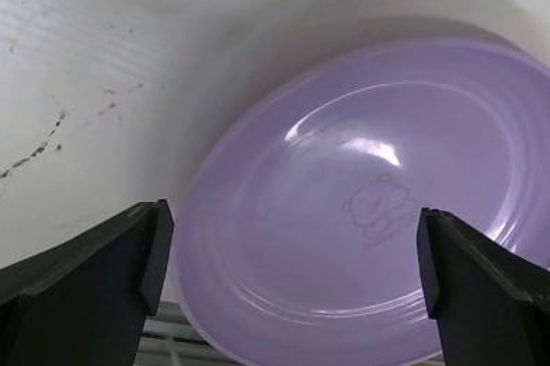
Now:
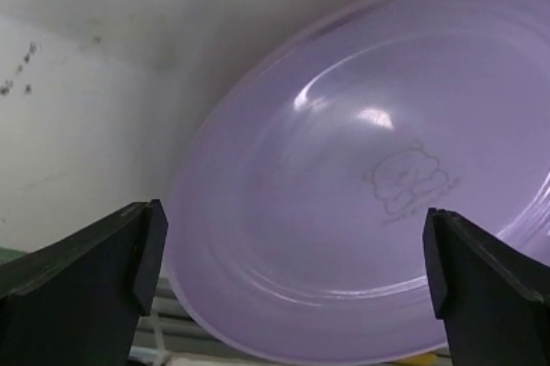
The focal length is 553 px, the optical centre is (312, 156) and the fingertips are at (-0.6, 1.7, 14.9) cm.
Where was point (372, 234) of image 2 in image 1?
[355, 256]
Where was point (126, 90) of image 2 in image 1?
[138, 143]
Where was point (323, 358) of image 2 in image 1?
out of view
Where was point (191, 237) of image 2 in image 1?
[196, 260]
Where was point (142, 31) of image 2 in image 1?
[149, 96]
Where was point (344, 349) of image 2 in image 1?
[338, 363]
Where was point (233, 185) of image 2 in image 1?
[231, 213]
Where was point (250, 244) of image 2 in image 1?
[248, 267]
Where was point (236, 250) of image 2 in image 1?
[236, 272]
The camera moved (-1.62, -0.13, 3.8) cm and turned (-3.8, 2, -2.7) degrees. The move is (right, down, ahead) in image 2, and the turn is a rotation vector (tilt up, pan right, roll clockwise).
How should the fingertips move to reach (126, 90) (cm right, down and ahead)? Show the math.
Match in image 1: (138, 143)
Lens distortion: small
Corrected for the turn = (138, 143) rotated by (3.8, -2, 2.7) degrees = (117, 97)
Disparity in x = 117 − 126 = -9 px, too small to triangulate
Depth ≈ 17.9 cm
Right of the camera = (x − centre x) × depth ÷ focal length = (126 − 312) × 17.9 ÷ 553 = -6.0 cm
Down from the camera = (y − centre y) × depth ÷ focal length = (90 − 156) × 17.9 ÷ 553 = -2.1 cm
From the fingertips = (right, down, depth) − fingertips = (-6.0, -2.1, 17.9) − (-0.6, 1.7, 14.9) = (-5.4, -3.8, 3.0) cm
Between the fingers? no
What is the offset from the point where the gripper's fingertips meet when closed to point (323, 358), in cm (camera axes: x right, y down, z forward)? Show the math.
Match in image 1: out of view, so can't triangulate
Depth ≈ 26.6 cm
Right of the camera = (x − centre x) × depth ÷ focal length = (323 − 312) × 26.6 ÷ 553 = 0.5 cm
Down from the camera = (y − centre y) × depth ÷ focal length = (358 − 156) × 26.6 ÷ 553 = 9.7 cm
From the fingertips = (right, down, depth) − fingertips = (0.5, 9.7, 26.6) − (-0.6, 1.7, 14.9) = (1.1, 8.0, 11.7) cm
Between the fingers? no
